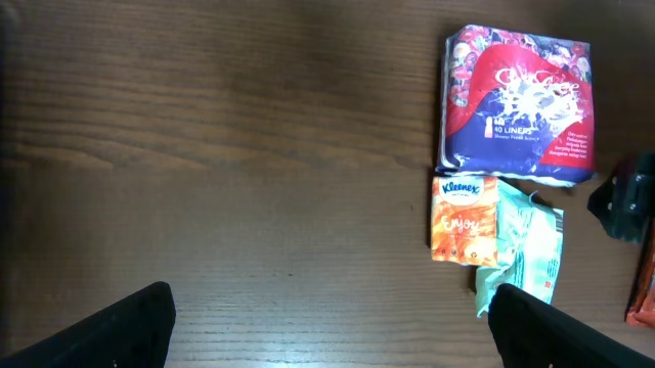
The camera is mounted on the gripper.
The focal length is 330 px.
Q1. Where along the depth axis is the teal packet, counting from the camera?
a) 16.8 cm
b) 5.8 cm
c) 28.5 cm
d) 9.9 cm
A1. c

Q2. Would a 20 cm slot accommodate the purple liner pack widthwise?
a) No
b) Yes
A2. b

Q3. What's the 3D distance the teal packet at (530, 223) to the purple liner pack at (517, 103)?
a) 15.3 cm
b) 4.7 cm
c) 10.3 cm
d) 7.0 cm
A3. c

